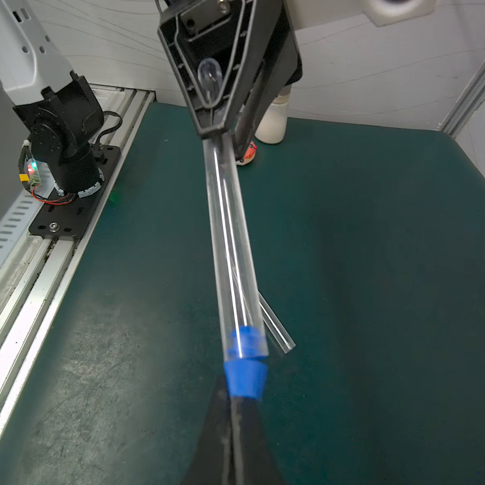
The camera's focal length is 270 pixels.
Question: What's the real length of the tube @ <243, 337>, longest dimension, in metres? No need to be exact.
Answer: approximately 0.10 metres

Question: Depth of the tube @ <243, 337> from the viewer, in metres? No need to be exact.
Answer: approximately 0.10 metres

